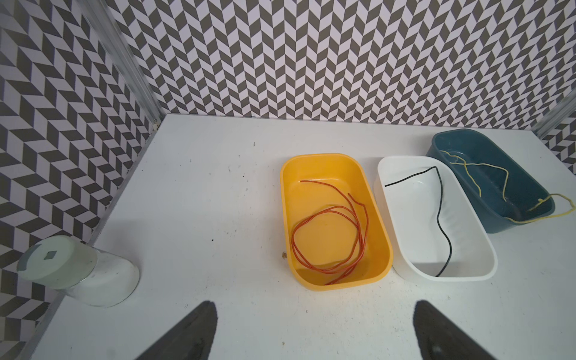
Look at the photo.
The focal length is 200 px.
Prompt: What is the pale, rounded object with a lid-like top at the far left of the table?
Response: A pale, cylindrical container

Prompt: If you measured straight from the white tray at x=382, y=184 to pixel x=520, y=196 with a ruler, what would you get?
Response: 13.6 in

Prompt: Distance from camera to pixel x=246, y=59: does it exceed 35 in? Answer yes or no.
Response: no

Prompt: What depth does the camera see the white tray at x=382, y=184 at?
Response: Roughly 15.5 in.

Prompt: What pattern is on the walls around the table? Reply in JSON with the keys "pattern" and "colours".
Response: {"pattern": "repeating geometric zigzag of slanted blocks", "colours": ["black", "white"]}

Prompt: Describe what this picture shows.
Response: Three open plastic bins, one yellow, one white and one dark teal, sit on a white table with cables or cords in them, in front of patterned walls, with dark gripper fingers at the bottom edge.

